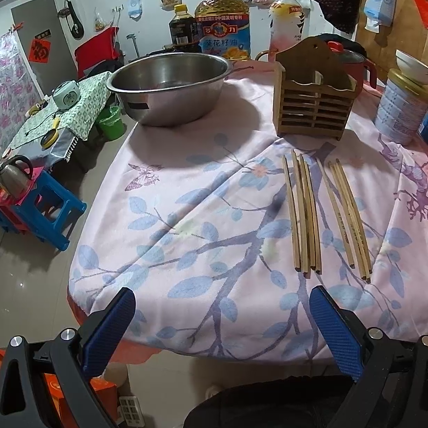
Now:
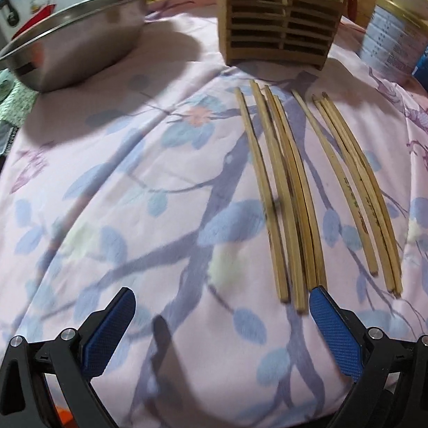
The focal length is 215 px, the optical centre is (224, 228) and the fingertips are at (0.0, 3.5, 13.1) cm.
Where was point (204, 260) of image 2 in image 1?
[259, 244]
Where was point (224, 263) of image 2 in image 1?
[269, 247]
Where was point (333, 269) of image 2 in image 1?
[326, 259]
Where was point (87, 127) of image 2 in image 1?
[188, 163]
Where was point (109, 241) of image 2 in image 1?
[208, 229]
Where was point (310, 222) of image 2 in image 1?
[315, 234]
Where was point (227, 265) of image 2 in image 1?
[270, 248]
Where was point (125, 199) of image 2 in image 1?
[218, 210]
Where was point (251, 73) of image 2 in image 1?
[292, 144]
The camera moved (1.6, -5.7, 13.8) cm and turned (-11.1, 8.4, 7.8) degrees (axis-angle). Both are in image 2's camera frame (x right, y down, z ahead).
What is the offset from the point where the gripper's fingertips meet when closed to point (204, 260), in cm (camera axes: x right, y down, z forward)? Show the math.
Match in image 1: (259, 244)
Lens distortion: small
Corrected for the turn = (259, 244) rotated by (11.1, -8.4, -7.8) degrees = (226, 200)
Disparity in y = 200 - 260 = -60 px
Pixels from centre = 200 - 228 = -28 px
Depth = (focal length × move down - pixels from centre × move ahead) / disparity = (215 × (-5.7) - (-28) × 13.8) / (-60) = (-1225.5 - (-386.4)) / (-60) = -839.1 / (-60) = 14.0 cm
Right of the camera = (x - centre x) × depth / focal length = (204 - 224) × 14.0 / 215 = -1.3 cm
Down from the camera = (y - centre y) × depth / focal length = (260 - 228) × 14.0 / 215 = 2.1 cm
From the fingertips = (right, down, depth) - fingertips = (-1.3, 2.1, 14.0) - (0.0, 3.5, 13.1) = (-1.3, -1.4, 0.9) cm
Between the fingers? maybe
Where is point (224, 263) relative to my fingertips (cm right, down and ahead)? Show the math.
Match in image 1: (269, 247)
Lens distortion: small
Corrected for the turn = (269, 247) rotated by (11.1, -8.4, -7.8) degrees = (236, 201)
Disparity in y = 201 - 263 = -62 px
Pixels from centre = 201 - 228 = -27 px
Depth = (focal length × move down - pixels from centre × move ahead) / disparity = (215 × (-5.7) - (-27) × 13.8) / (-62) = (-1225.5 - (-372.6)) / (-62) = -852.9 / (-62) = 13.8 cm
Right of the camera = (x - centre x) × depth / focal length = (224 - 224) × 13.8 / 215 = 0.0 cm
Down from the camera = (y - centre y) × depth / focal length = (263 - 228) × 13.8 / 215 = 2.2 cm
From the fingertips = (right, down, depth) - fingertips = (0.0, 2.2, 13.8) - (0.0, 3.5, 13.1) = (0.0, -1.3, 0.7) cm
Between the fingers? maybe
